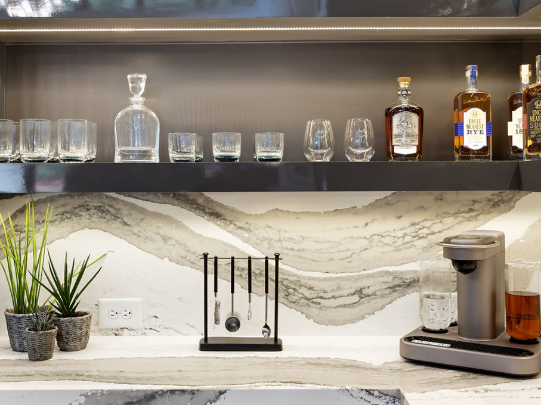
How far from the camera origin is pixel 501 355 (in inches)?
57.9

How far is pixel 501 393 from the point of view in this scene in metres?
1.36

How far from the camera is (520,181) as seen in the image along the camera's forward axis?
5.34 ft

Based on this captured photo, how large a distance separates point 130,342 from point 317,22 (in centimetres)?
110

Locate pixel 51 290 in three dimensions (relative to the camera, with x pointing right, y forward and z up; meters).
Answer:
(-0.71, 1.88, -0.29)

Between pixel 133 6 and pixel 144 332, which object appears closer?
pixel 133 6

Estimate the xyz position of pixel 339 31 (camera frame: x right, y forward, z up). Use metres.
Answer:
(0.21, 1.76, 0.51)

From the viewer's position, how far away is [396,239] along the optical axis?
74.1 inches

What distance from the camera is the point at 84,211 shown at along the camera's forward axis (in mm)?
1883

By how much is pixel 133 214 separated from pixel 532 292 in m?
1.21

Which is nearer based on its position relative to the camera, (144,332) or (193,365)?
(193,365)

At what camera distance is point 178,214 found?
1.88 metres

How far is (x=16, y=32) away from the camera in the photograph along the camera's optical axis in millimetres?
1761

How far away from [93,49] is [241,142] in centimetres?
56

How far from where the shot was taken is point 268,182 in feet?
5.32

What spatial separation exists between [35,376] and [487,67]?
5.24 ft

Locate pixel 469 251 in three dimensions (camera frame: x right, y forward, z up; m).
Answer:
(0.51, 1.51, -0.13)

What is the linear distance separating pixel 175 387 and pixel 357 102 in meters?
1.03

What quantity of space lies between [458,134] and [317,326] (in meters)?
0.74

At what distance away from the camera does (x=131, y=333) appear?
1.87 m
